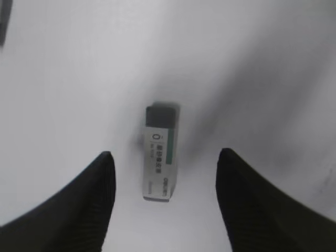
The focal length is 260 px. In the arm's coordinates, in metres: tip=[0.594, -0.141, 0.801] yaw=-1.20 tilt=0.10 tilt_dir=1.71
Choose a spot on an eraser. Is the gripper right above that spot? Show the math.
Eraser: at (159, 157)
Where the gripper would land: (168, 154)
Gap right in the image ≈ -0.005 m
Gap up in the image ≈ -0.002 m
Image right, in the arm's axes = (cos(yaw), sin(yaw)) = (cos(-1.20), sin(-1.20)) = (0.362, -0.932)
Image up, in the arm's axes = (-sin(yaw), cos(yaw)) = (0.932, 0.362)
Move = gap right × image right + gap up × image up = -0.005 × (0.362, -0.932) + (-0.002) × (0.932, 0.362) = (-0.004, 0.004) m
Target = tip + move = (0.594, -0.141) + (-0.004, 0.004) = (0.590, -0.137) m
Distance to move = √((-0.004)² + 0.004²) = 0.006 m
Lined up (within 0.02 m)? 0.006 < 0.02, so yes
